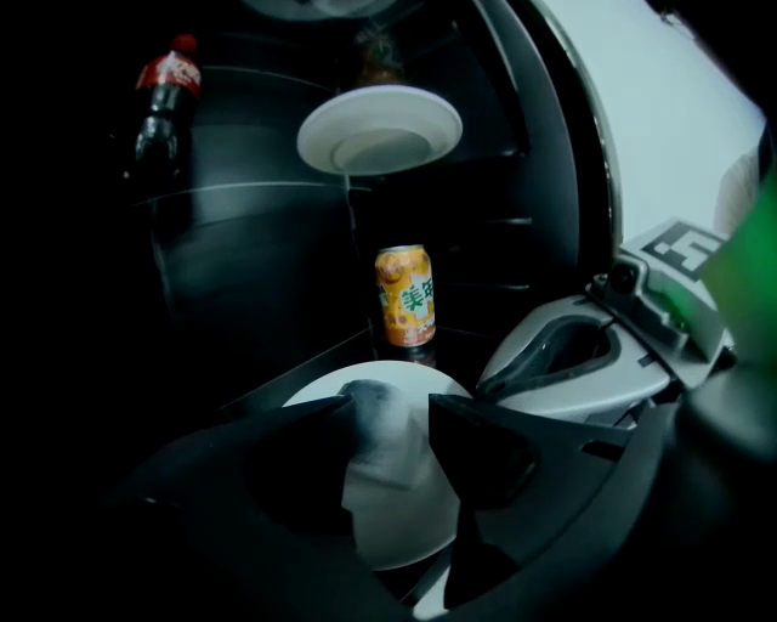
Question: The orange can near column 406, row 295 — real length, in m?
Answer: about 0.114 m

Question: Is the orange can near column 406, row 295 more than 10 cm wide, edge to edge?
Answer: no

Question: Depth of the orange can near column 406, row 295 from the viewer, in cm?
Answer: about 19.1 cm

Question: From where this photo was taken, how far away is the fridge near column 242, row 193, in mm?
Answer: about 161 mm

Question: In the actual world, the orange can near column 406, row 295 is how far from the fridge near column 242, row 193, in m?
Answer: about 0.234 m

